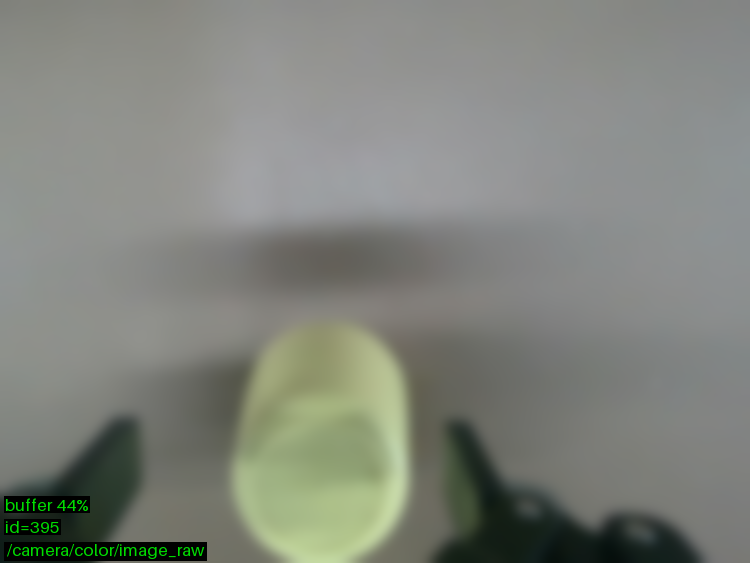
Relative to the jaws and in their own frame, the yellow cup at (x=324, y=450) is 0.9 cm right, 0.4 cm down and 0.4 cm back.
